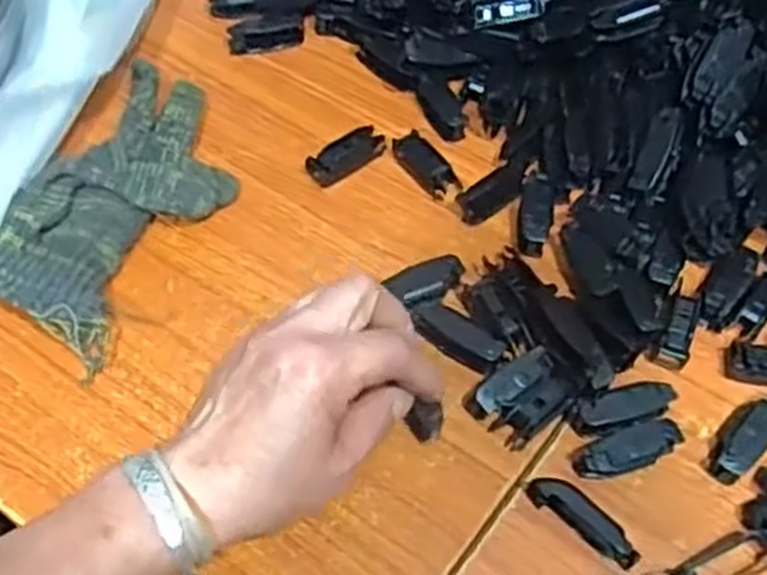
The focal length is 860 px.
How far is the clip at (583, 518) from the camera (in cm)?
39.5
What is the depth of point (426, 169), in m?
0.492
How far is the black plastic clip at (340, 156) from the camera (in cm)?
50.5
